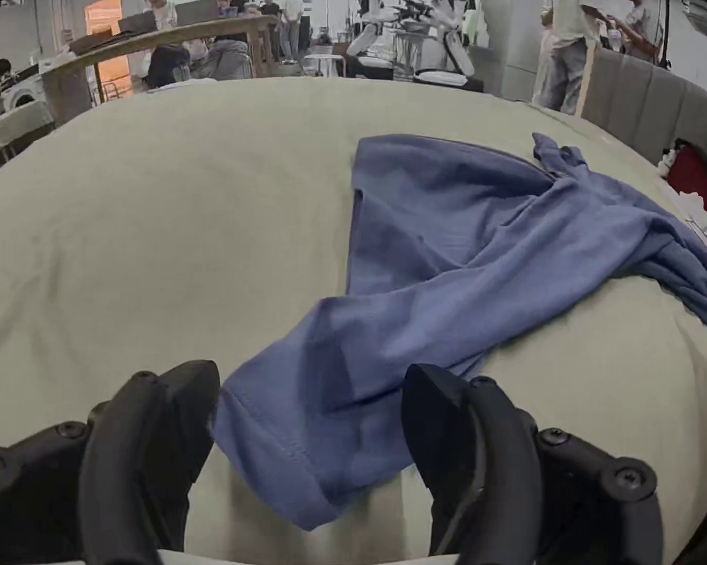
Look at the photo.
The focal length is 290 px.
Query: distance camera the point at (98, 237)
Report lengths in centimetres. Leave out the unit.
Result: 18.5
Query: Which is at a greater distance from the camera, the point at (454, 150) or the point at (374, 66)?
Result: point at (374, 66)
Query: Would you say the point at (568, 268) is behind the point at (193, 106), depth-wise, from the camera's view?
Result: no
Query: Quick one: depth of the point at (270, 169)? Report lengths in centimetres. Leave out the unit.
Result: 28.3
Query: need distance the point at (98, 237) to the point at (193, 106)
Report lengths in centimetres. Leave out the unit.
Result: 49.0
Query: how far away is the point at (499, 93) from the camera in this shot
Report lengths in centimetres. Leave out the unit.
Result: 243.2
Query: Determine the distance from the point at (568, 268) to the point at (454, 150). Report lengths in centimetres. Leave out the unit.
Result: 15.9
